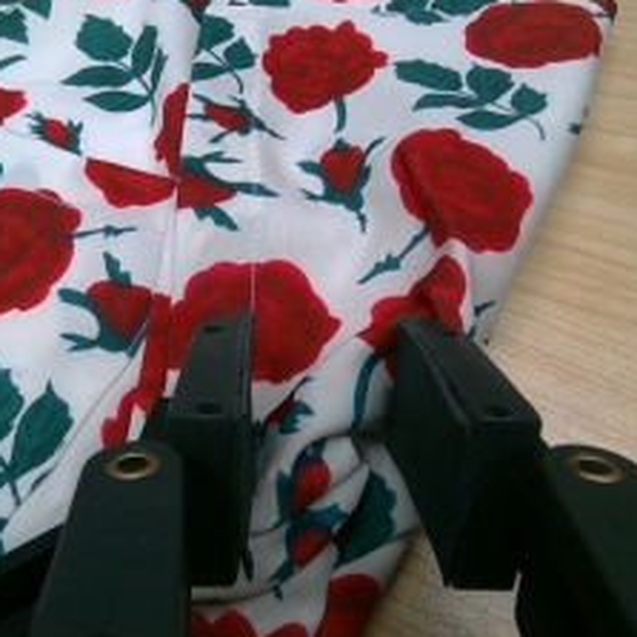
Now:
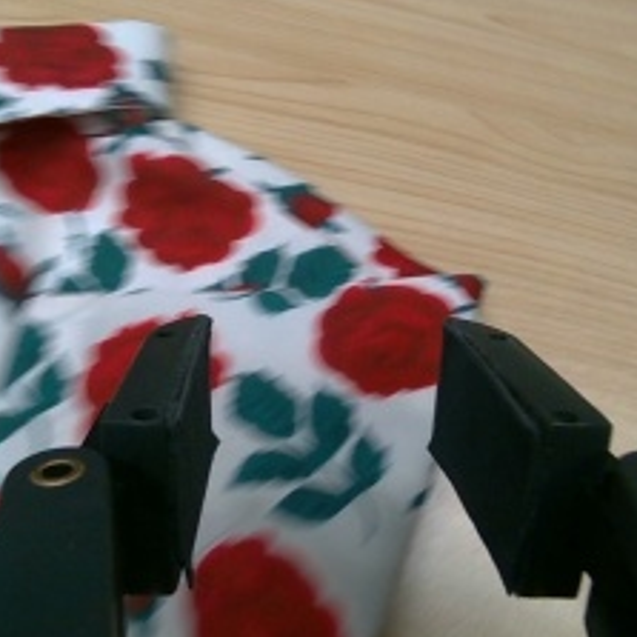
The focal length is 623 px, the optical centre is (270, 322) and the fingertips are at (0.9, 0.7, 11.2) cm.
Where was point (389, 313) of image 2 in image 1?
[530, 18]
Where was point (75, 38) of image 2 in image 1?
out of view
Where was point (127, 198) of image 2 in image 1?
out of view
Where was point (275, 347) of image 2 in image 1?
[428, 46]
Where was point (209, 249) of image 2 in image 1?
out of view
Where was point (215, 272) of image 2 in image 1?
out of view
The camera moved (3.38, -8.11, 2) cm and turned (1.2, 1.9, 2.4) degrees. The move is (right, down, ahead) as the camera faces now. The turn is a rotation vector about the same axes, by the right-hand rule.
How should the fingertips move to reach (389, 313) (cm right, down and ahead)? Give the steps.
Match in image 1: (530, 18)
Lens distortion: small
Corrected for the turn = (530, 18) rotated by (-1.2, -1.9, -2.4) degrees = (491, 28)
Disparity in y = 28 - 313 = -285 px
Pixels from centre = 28 - 322 = -294 px
Depth = (focal length × move down - pixels from centre × move ahead) / disparity = (623 × (-8.11) - (-294) × 2) / (-285) = (-5052.53 - (-588)) / (-285) = -4464.53 / (-285) = 15.7 cm
Right of the camera = (x - centre x) × depth / focal length = (389 - 270) × 15.7 / 623 = 3.0 cm
Down from the camera = (y - centre y) × depth / focal length = (313 - 322) × 15.7 / 623 = -0.2 cm
From the fingertips = (right, down, depth) - fingertips = (3.0, -0.2, 15.7) - (0.9, 0.7, 11.2) = (2.1, -0.9, 4.5) cm
Between the fingers? no
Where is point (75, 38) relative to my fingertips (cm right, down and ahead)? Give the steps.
Match in image 1: out of view, so can't triangulate
Depth ≈ 21.0 cm
Right of the camera = (x - centre x) × depth / focal length = (75 - 270) × 21.0 / 623 = -6.6 cm
Down from the camera = (y - centre y) × depth / focal length = (38 - 322) × 21.0 / 623 = -9.6 cm
From the fingertips = (right, down, depth) - fingertips = (-6.6, -9.6, 21.0) - (0.9, 0.7, 11.2) = (-7.5, -10.3, 9.8) cm
Between the fingers? no
